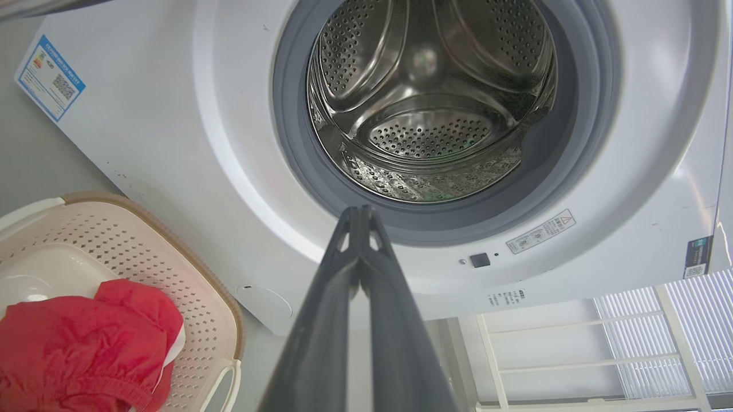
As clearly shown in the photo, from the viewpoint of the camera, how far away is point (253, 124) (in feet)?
1.130

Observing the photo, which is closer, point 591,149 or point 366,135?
point 591,149

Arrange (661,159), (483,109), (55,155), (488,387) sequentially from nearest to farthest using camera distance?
(661,159)
(55,155)
(483,109)
(488,387)

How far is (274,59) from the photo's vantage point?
297 mm

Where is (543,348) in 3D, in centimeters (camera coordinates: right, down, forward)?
(119.2, 99.1, 185.7)

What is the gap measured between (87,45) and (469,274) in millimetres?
551

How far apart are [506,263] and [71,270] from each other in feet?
1.955

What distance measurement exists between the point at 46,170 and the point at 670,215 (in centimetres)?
77.6

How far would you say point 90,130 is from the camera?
0.376 meters

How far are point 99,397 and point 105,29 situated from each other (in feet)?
1.277

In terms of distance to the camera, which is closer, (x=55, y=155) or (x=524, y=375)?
(x=55, y=155)

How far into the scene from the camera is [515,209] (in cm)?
33.9

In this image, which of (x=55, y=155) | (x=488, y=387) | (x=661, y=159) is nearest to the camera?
(x=661, y=159)

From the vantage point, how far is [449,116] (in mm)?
678

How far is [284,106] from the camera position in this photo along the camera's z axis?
323 mm

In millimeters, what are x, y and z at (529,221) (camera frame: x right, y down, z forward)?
(203, 27, 346)

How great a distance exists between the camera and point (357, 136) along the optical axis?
29.22 inches

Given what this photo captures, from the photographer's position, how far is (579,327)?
5.818ft

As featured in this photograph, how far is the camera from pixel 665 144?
0.846 feet

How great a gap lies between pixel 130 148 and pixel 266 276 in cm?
27.1

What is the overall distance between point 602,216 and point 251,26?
0.430 metres

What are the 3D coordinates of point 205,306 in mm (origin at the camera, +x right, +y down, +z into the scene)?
(-233, 158, 417)

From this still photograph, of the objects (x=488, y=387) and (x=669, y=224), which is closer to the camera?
(x=669, y=224)
